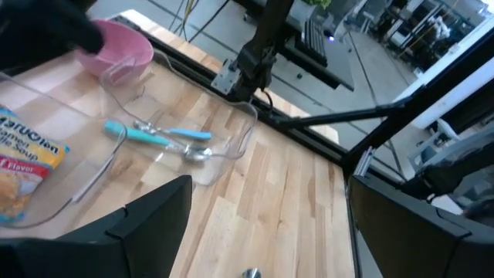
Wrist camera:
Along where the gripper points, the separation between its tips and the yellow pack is 18.6 centimetres.
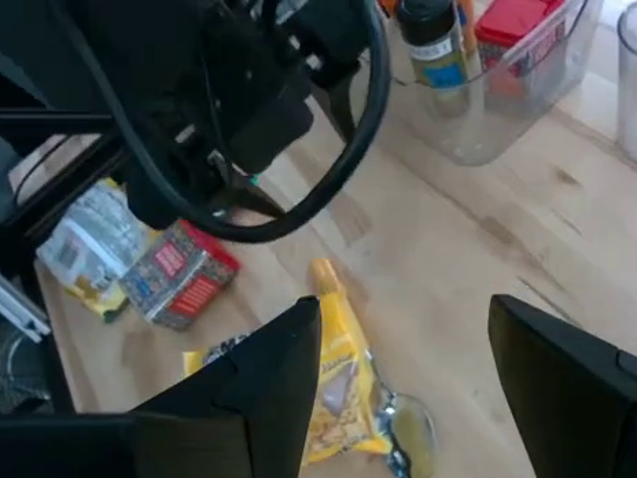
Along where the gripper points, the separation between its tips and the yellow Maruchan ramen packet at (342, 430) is 12.5 centimetres.
